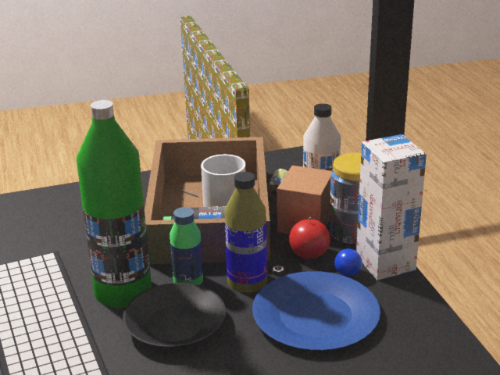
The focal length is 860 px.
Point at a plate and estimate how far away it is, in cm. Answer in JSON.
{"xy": [174, 314], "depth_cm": 125.6}
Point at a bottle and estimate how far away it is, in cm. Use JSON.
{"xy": [186, 248], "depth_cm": 128.0}
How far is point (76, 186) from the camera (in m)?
1.61
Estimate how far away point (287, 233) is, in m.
1.45
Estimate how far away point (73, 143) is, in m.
3.65
